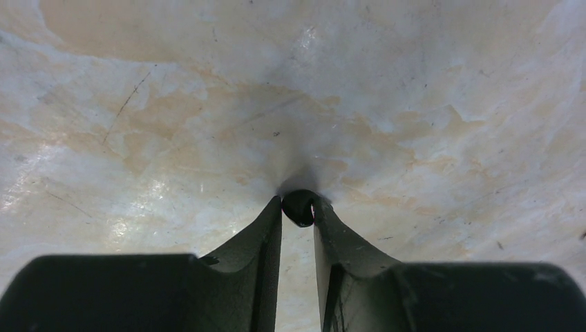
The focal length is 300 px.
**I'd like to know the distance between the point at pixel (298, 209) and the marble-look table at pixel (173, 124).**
Best guess: 2.8 in.

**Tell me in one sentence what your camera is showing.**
Two dark gripper fingers reach toward a small, shiny black object on a pale, marble-look surface with tan patches.

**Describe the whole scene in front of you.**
A pale surface with a marble-like pattern of tan patches and a few dark streaks fills the view, with some glare on the left. Two dark gripper fingers come up from the bottom edge, and their tips meet around a small, shiny black object. Nothing else large is on the surface, though a few small dark specks and marks show here and there.

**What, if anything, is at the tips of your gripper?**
A small, shiny black object

